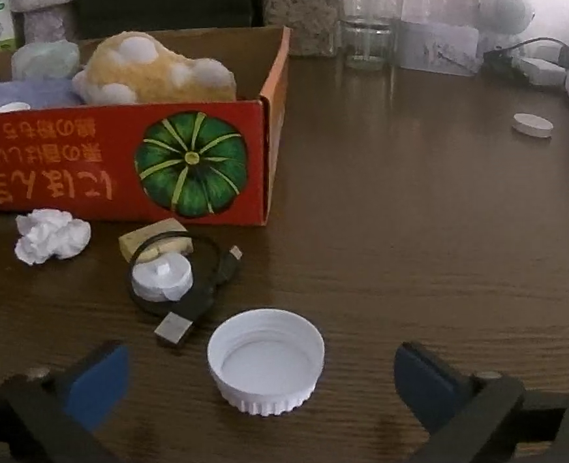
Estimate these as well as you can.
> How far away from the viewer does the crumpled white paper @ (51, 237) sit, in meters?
0.229m
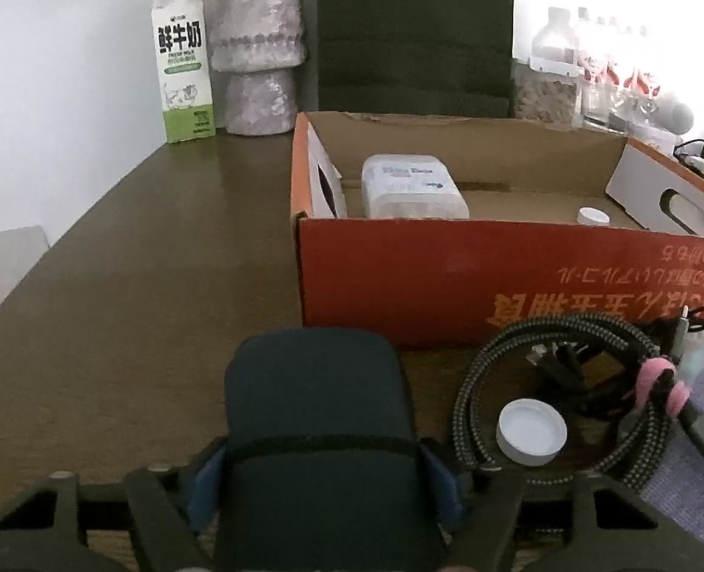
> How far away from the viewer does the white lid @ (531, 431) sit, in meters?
0.167m
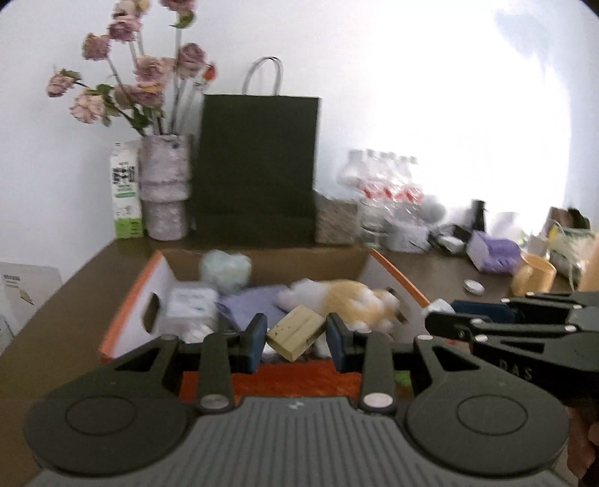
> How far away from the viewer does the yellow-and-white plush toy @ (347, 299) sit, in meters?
0.272m
